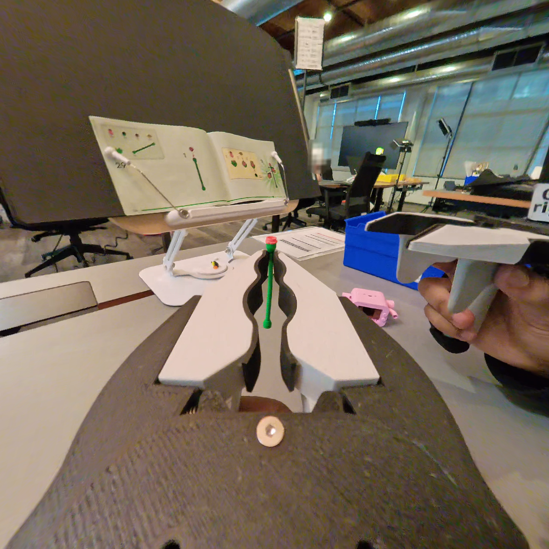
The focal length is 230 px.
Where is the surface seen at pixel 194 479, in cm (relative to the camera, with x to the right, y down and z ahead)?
(-1.5, 3.9, 4.3)

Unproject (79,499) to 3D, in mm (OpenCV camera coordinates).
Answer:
(-35, 41, 42)

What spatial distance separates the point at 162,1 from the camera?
0.285 metres

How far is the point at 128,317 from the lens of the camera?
1.033 ft

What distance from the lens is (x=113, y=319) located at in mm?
309

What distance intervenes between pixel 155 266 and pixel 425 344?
0.473m

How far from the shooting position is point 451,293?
0.156 meters

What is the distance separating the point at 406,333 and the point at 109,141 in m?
0.423

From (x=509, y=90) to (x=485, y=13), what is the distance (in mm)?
2773

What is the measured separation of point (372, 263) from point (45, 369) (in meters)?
0.509

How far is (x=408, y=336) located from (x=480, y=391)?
88 millimetres

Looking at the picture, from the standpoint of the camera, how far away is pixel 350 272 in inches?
19.32

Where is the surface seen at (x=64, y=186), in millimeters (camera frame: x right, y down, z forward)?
(-196, -82, 215)

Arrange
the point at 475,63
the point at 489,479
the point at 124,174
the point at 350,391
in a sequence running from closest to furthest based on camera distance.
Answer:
the point at 350,391 → the point at 489,479 → the point at 124,174 → the point at 475,63

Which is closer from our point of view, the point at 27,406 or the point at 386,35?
the point at 27,406

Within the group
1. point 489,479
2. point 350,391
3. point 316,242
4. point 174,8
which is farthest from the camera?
point 316,242

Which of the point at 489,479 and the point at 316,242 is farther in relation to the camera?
the point at 316,242

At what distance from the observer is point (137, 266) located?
463mm

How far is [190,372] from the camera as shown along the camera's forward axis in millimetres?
66

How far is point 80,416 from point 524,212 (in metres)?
1.844

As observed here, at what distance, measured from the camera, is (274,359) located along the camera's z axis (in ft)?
0.859

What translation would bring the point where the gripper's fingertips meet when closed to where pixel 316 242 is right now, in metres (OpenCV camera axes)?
(0.121, -0.079, 0.519)

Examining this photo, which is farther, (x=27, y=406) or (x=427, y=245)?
(x=27, y=406)

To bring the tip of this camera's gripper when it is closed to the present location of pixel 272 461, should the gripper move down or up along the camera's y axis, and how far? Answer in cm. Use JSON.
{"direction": "down", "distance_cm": 5.1}

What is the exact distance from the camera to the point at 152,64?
27.4 cm

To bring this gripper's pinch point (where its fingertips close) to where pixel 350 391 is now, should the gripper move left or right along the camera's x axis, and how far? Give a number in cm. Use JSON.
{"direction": "right", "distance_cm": 2.0}

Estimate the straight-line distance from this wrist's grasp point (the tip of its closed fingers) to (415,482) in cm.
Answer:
12.5
